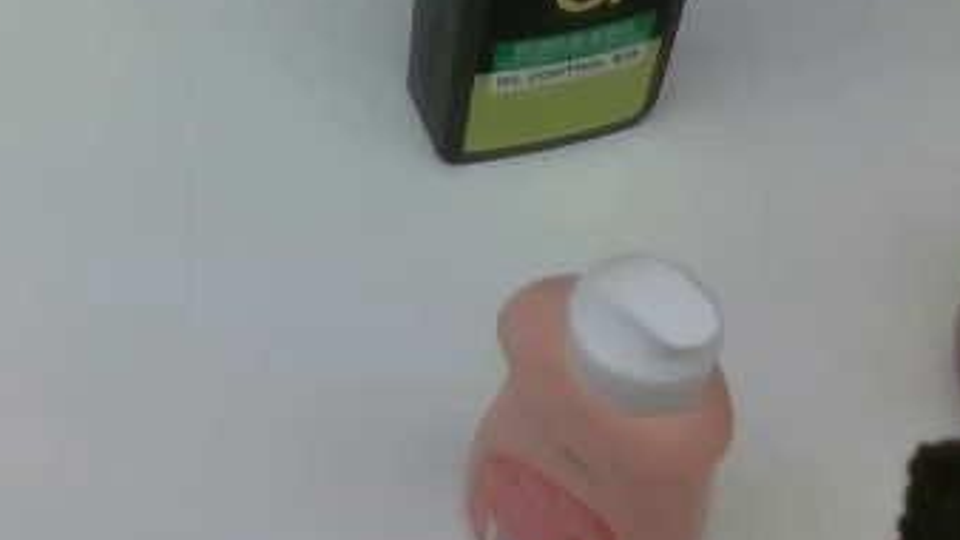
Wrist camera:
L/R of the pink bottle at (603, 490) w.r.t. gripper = right
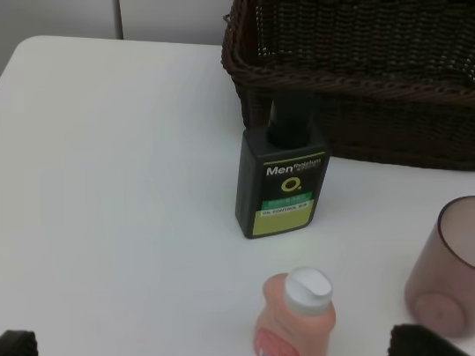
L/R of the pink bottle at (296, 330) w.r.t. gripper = right
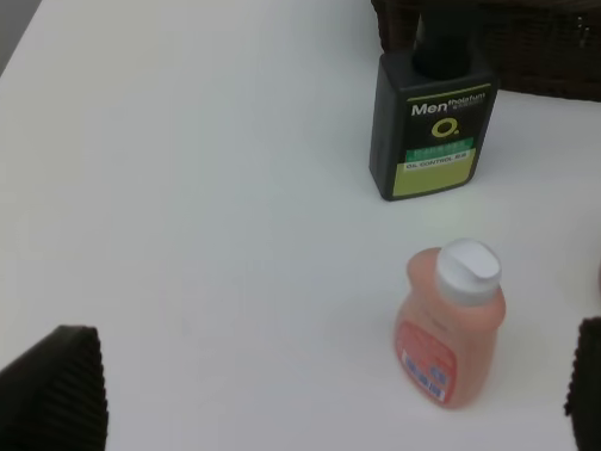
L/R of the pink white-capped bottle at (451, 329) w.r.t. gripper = right
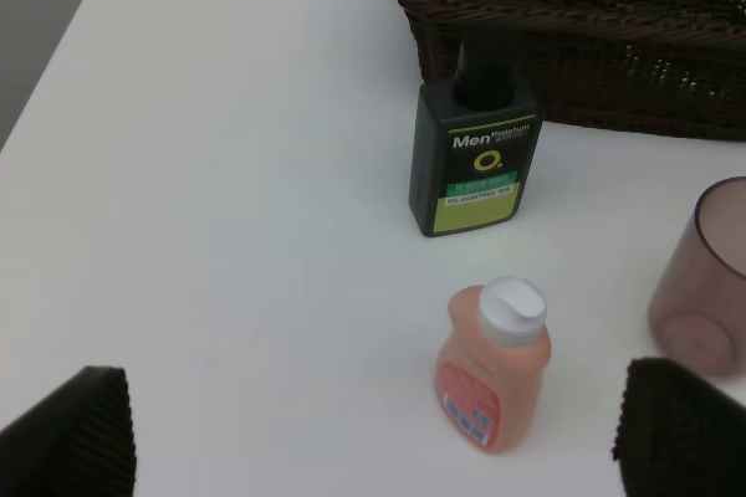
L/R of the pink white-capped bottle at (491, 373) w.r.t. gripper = right
